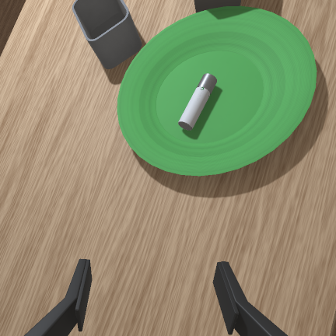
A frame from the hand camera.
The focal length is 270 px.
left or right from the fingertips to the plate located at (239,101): Right.
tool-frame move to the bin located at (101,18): Left 67 millimetres / up 139 millimetres / forward 390 millimetres.
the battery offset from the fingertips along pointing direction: 214 millimetres.
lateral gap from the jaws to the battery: Right 58 millimetres.
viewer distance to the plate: 314 millimetres.
